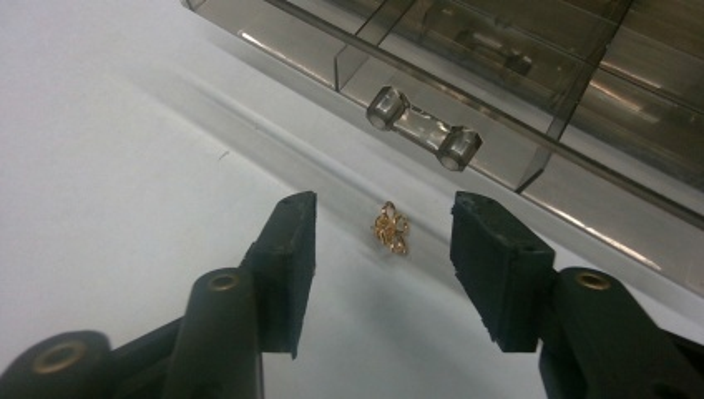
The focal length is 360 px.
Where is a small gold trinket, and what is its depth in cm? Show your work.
Pixel: (391, 226)
Edges: (379, 215), (407, 246)
Size in the image = √((407 − 379)² + (246 − 215)²) = 42 px
Physical size ≈ 1.6 cm
Distance from the camera = focal length × physical size ÷ size in the image = 360 × 1.6 ÷ 42 = 13.7 cm
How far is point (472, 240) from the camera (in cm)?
8.5
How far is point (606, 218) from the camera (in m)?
0.150
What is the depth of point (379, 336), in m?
0.126
